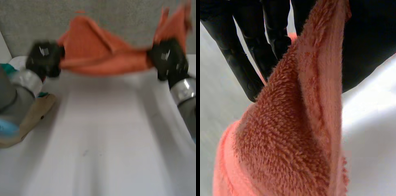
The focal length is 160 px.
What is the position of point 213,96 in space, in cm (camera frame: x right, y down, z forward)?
(-28.0, -0.5, 53.5)

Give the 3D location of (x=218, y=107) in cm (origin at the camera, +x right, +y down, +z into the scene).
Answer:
(-26.6, 3.4, 54.0)

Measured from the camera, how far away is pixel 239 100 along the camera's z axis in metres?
0.564

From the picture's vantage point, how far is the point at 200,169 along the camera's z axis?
0.515 m

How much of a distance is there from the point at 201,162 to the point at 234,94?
24.1 centimetres

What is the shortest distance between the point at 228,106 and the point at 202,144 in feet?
0.470

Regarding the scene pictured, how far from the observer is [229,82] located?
21.79 inches

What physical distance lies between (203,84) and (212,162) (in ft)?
0.847

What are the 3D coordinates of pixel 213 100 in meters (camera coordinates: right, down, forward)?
(-0.280, 0.008, 0.535)

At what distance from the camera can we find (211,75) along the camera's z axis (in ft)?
1.758

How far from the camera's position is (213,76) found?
1.761 ft

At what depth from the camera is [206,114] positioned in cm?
52.7

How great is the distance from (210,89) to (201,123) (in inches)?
4.46

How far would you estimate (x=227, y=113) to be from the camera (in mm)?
548

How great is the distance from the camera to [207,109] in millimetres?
528

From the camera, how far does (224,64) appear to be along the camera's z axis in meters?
0.550

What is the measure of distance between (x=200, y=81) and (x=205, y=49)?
0.363ft

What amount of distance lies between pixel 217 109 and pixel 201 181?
0.774 feet
